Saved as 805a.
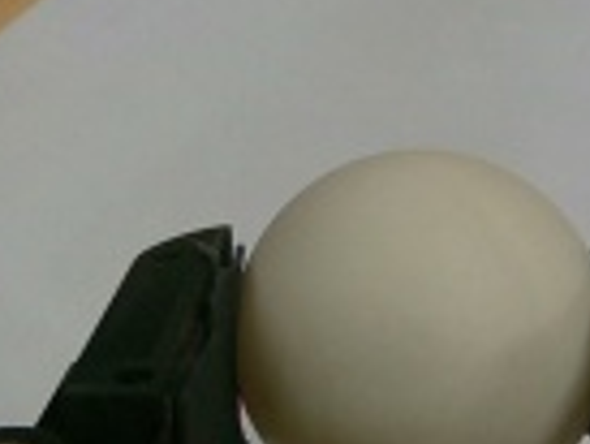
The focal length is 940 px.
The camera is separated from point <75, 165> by 372 mm.
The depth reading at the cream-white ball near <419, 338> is 89 mm.
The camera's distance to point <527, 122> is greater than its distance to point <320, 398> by 274 mm.
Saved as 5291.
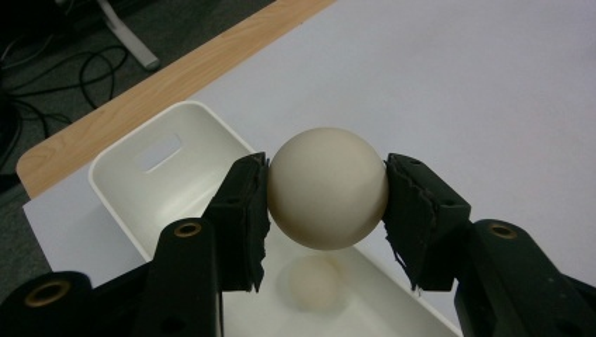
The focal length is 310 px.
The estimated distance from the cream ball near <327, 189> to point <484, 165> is 278 mm.
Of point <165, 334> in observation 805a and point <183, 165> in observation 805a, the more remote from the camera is point <183, 165> in observation 805a.
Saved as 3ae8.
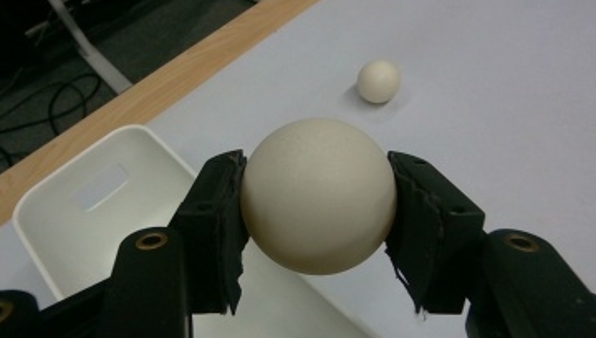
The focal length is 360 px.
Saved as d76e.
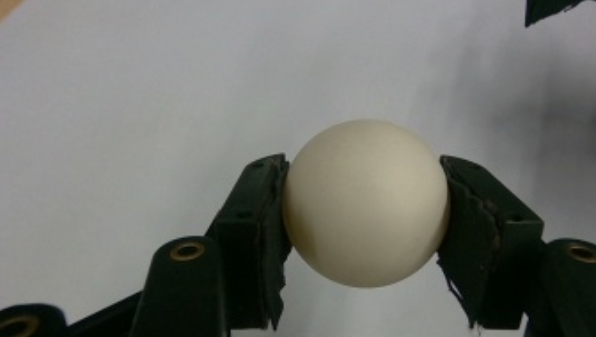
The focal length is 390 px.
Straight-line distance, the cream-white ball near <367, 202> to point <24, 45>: 327 mm.
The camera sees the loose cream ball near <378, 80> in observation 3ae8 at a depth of 332 mm.
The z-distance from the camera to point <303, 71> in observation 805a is 390 mm.
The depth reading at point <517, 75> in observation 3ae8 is 359 mm.
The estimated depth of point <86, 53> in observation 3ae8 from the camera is 1543 mm.
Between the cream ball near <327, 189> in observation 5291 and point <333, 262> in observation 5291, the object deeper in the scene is point <333, 262> in observation 5291.
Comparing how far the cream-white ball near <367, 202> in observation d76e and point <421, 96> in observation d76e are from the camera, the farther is point <421, 96> in observation d76e.
